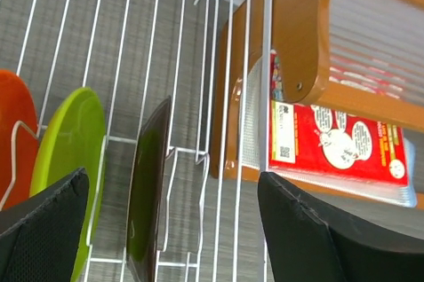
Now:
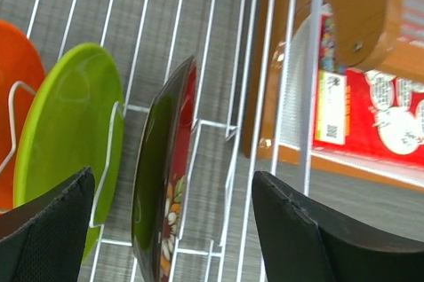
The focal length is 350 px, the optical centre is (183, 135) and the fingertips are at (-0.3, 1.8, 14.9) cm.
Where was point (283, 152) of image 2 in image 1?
[245, 171]
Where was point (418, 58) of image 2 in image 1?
[347, 94]
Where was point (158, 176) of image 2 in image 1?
[152, 194]
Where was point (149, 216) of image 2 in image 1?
[143, 231]
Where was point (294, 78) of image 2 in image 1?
[251, 108]
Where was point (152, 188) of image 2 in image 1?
[145, 206]
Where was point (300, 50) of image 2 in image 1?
[254, 83]
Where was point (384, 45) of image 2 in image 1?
[319, 86]
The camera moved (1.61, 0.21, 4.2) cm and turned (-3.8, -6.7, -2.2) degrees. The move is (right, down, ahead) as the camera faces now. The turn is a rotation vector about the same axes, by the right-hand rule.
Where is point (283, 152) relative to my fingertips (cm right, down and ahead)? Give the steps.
In image 1: (245, 171)
Lens distortion: small
With the camera's turn undone = (245, 171) rotated by (3.8, 6.7, 2.2) degrees = (287, 152)
Shift in x = 287 - 283 = 4 px, too small to triangulate
Depth ≈ 31.7 cm
Right of the camera = (x - centre x) · depth / focal length = (283 - 183) · 31.7 / 350 = 9.1 cm
Down from the camera = (y - centre y) · depth / focal length = (152 - 135) · 31.7 / 350 = 1.5 cm
Offset = (right, down, depth) - fingertips = (9.1, 1.5, 31.7) - (-0.3, 1.8, 14.9) = (9.4, -0.3, 16.8) cm
Is that point where the fingertips would close? no
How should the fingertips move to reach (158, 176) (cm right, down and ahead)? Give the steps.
In image 1: (152, 194)
Lens distortion: small
With the camera's turn undone = (152, 194) rotated by (3.8, 6.7, 2.2) degrees = (191, 170)
Shift in x = 191 - 158 = 33 px
Pixels from centre = 191 - 183 = 8 px
Depth = (focal length · move right - pixels from centre · move ahead) / shift = (350 · 1.61 - 8 · 4.2) / 33 = (563.5 - 33.6) / 33 = 529.9 / 33 = 16.1 cm
Right of the camera = (x - centre x) · depth / focal length = (158 - 183) · 16.1 / 350 = -1.2 cm
Down from the camera = (y - centre y) · depth / focal length = (176 - 135) · 16.1 / 350 = 1.9 cm
Offset = (right, down, depth) - fingertips = (-1.2, 1.9, 16.1) - (-0.3, 1.8, 14.9) = (-0.9, 0.1, 1.2) cm
Is that point where the fingertips would close? maybe
